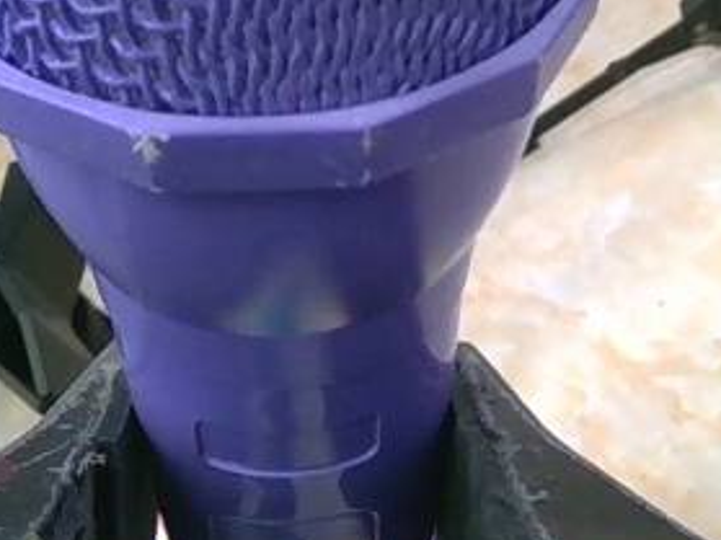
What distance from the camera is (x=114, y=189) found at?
8.4 cm

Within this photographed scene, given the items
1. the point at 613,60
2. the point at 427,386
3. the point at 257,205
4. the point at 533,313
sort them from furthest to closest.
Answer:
1. the point at 613,60
2. the point at 533,313
3. the point at 427,386
4. the point at 257,205

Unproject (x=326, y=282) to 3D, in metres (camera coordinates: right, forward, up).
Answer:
(-0.003, 0.092, -0.001)

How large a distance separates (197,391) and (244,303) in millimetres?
16

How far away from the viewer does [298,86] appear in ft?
0.257

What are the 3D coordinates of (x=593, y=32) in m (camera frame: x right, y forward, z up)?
(0.116, 0.556, 0.119)

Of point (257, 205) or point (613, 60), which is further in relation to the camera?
point (613, 60)

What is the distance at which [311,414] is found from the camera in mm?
107

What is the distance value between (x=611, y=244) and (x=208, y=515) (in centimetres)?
37.7

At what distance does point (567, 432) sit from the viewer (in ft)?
1.425

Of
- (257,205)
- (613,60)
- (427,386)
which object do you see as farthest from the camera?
(613,60)

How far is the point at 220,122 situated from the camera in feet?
0.258

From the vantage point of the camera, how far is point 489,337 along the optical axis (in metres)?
0.475

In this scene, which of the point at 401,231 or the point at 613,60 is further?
the point at 613,60

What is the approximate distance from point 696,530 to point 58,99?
1.170 ft

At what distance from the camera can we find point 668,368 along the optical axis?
0.432m

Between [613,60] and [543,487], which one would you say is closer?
[543,487]

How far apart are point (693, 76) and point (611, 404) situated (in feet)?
0.557

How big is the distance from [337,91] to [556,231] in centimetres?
42.3

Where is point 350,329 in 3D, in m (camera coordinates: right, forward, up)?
(-0.001, 0.099, -0.005)

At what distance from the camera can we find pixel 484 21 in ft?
0.267

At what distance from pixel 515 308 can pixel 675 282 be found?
0.067 m

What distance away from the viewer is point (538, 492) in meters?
0.096
